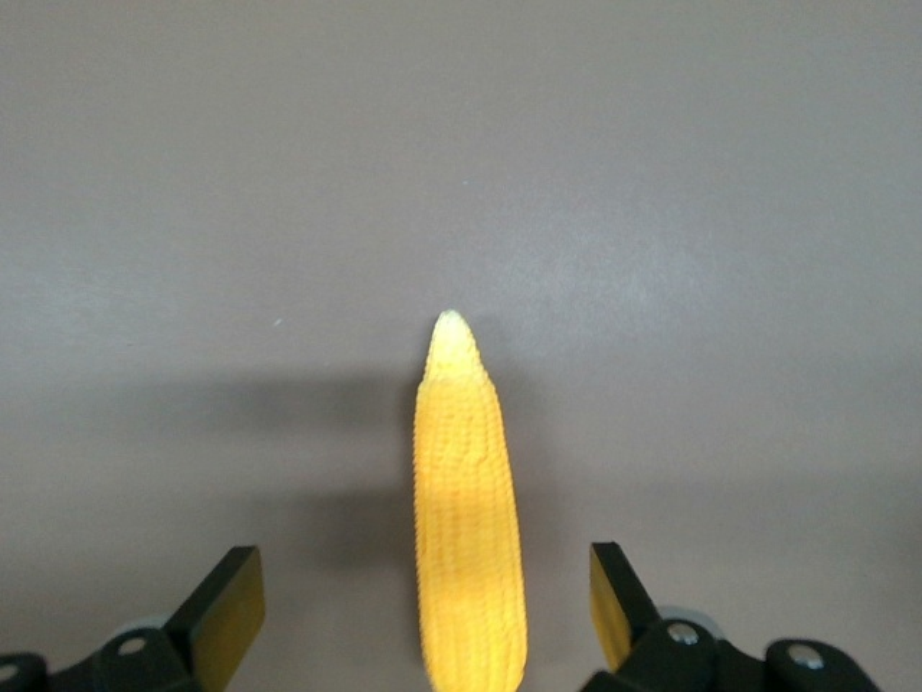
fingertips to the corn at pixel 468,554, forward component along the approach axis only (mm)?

74 millimetres

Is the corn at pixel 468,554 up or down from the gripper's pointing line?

down

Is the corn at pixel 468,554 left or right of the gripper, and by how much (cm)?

1.3 centimetres to the right

